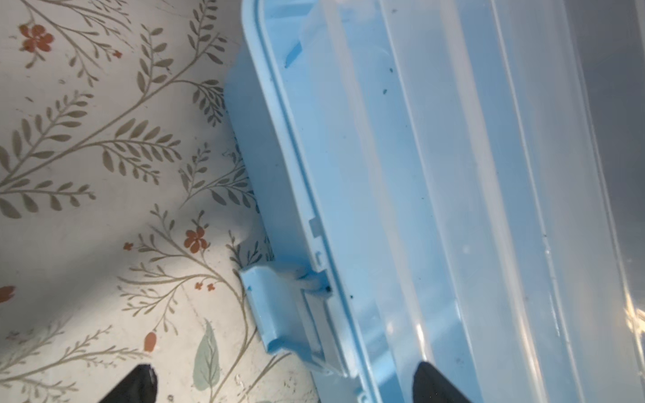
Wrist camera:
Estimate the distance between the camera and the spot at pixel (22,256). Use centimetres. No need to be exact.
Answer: 11
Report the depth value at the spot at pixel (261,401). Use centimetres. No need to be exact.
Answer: 17
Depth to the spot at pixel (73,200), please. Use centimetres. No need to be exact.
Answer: 12
